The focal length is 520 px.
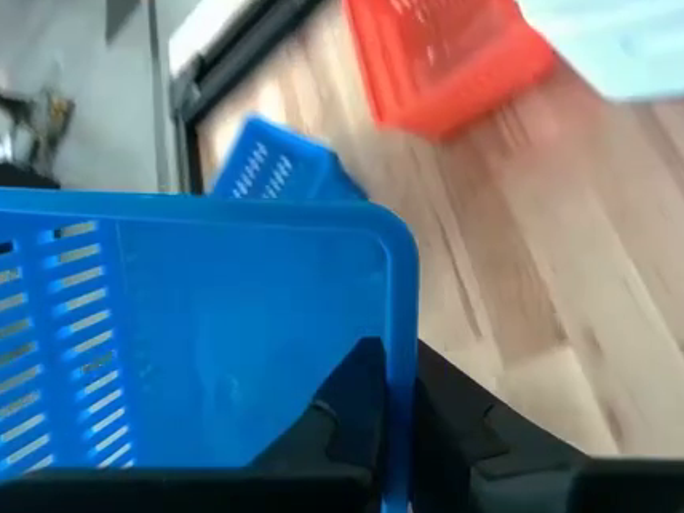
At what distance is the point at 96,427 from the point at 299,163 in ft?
0.927

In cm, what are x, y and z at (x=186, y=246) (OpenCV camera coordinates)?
(-4.4, -0.3, 14.5)

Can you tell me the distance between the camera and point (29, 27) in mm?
4436

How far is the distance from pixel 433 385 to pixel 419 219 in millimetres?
279

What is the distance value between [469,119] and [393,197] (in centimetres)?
7.4

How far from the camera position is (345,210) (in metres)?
0.079

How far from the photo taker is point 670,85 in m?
0.268

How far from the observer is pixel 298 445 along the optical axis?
6.2 centimetres

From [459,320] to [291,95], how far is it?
287 mm

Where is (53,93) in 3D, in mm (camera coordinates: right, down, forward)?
(-2130, -1202, 3846)

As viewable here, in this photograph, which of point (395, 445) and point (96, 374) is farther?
point (96, 374)

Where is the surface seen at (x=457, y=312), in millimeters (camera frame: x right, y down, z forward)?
(71, 34, 315)

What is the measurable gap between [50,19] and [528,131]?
4.911 m

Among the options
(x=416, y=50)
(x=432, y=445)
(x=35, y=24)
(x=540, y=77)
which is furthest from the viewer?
(x=35, y=24)

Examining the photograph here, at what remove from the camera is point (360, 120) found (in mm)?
420

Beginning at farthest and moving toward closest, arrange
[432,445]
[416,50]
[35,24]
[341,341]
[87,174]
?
[35,24] > [87,174] > [416,50] > [341,341] > [432,445]

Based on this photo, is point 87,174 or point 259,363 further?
point 87,174

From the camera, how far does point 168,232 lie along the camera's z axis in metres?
0.145

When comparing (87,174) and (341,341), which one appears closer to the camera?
(341,341)

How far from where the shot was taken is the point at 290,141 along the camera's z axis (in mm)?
387

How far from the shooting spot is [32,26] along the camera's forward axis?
14.428ft

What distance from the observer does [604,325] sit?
0.258 meters

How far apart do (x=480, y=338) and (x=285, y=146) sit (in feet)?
0.673
